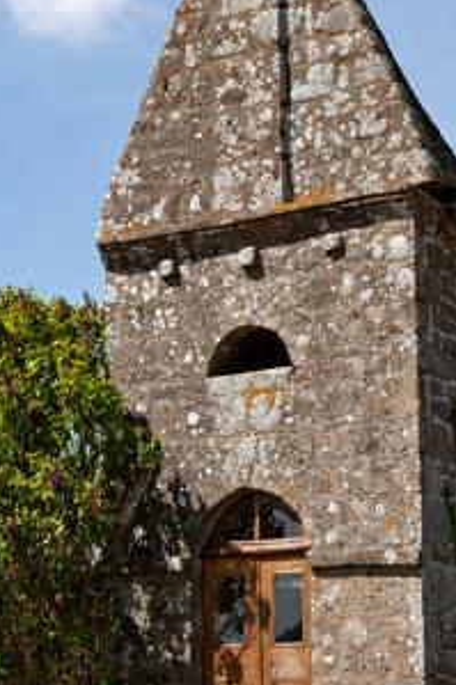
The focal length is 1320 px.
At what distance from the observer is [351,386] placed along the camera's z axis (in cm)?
890

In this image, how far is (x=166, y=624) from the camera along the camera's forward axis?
30.8ft

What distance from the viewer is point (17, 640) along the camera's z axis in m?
9.12

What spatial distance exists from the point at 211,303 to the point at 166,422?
0.93 meters

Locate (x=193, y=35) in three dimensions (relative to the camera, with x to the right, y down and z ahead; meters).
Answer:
(-0.26, -2.33, 10.21)

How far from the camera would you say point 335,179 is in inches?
362

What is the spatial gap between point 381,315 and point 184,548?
2192 mm

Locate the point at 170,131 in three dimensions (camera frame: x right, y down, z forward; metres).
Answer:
(-0.43, -1.59, 10.11)

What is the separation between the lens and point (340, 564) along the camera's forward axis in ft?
28.4

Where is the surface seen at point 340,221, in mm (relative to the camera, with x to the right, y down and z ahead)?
(776, -836, 9148)

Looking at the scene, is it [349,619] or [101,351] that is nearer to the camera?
[349,619]

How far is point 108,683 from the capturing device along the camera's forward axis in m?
9.15

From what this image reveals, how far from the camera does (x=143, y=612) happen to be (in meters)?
9.50

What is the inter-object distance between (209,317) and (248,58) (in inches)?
76.4

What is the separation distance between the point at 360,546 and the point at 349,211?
2.30m

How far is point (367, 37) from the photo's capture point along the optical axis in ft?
30.9

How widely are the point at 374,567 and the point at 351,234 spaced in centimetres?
228

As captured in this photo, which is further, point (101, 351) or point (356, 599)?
point (101, 351)

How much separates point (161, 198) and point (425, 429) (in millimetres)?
2745

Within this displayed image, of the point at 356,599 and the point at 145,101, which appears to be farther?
the point at 145,101

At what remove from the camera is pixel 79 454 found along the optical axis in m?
9.27
